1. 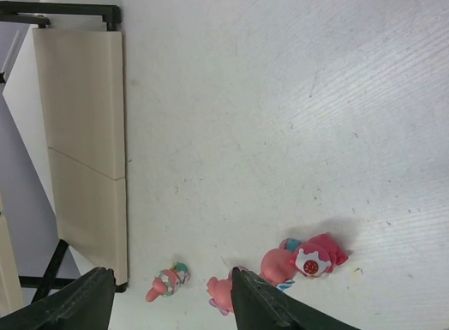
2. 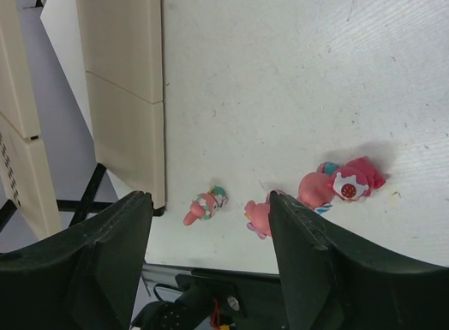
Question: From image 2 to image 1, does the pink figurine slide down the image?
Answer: yes

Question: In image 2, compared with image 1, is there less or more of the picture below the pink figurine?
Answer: more

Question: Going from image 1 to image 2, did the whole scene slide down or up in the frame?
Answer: up

